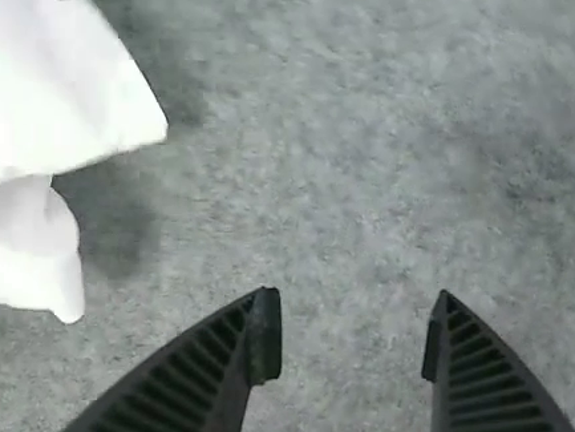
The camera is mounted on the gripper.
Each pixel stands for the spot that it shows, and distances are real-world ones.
Question: Pixel (222, 129) is how far from pixel (490, 206)?
Answer: 129 millimetres

Question: Pixel (133, 331) is how far from pixel (121, 216)?
Answer: 53 millimetres

Question: Pixel (183, 141) is how far from pixel (364, 419)?
Answer: 156 millimetres

